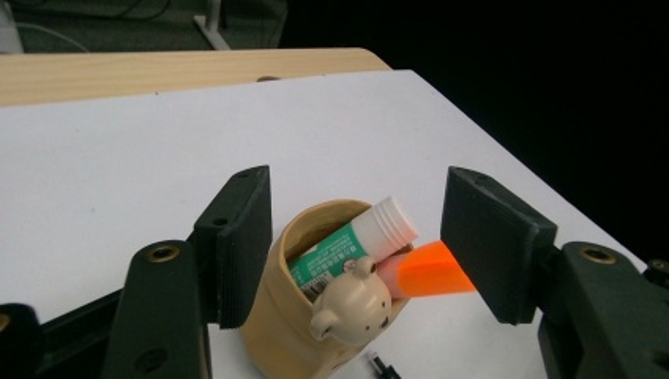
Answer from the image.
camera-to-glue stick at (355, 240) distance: 16.9 centimeters
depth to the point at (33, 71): 30.1 centimeters
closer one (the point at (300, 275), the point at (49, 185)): the point at (300, 275)
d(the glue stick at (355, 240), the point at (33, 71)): 33.2 centimeters
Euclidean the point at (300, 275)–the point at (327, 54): 43.1 centimeters
